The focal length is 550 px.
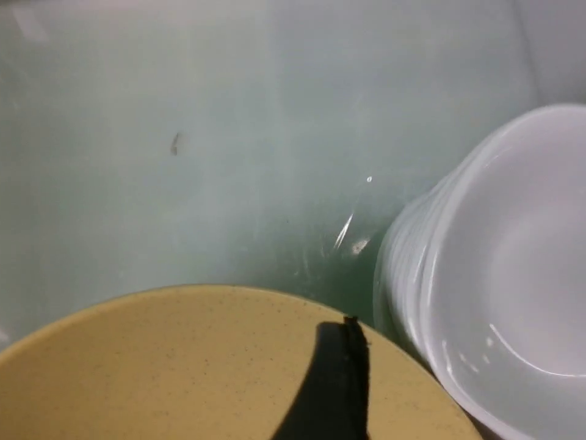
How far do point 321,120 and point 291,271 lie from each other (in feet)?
0.303

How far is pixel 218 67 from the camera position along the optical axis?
0.335 metres

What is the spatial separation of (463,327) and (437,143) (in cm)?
14.8

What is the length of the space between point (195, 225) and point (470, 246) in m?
0.161

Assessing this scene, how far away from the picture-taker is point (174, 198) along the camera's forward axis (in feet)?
1.048

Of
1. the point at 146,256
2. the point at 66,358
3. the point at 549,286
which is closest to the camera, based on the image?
the point at 66,358

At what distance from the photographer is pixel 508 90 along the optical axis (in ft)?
1.109

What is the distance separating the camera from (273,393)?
23.1 centimetres

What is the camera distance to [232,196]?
321 mm

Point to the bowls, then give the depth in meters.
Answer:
(168, 366), 0.217 meters

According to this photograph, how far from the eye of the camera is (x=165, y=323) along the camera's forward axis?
199 millimetres

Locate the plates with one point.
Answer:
[534, 263]

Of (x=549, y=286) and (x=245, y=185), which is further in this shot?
(x=245, y=185)

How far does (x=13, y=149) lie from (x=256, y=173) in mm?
142

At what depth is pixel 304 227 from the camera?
31.9 cm

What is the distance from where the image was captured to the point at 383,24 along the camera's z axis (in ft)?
1.128

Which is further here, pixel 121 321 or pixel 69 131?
pixel 69 131

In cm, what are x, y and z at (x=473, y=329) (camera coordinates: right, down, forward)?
(7.1, 4.3, 21.6)

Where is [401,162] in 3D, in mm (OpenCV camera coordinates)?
(64, -34, 328)
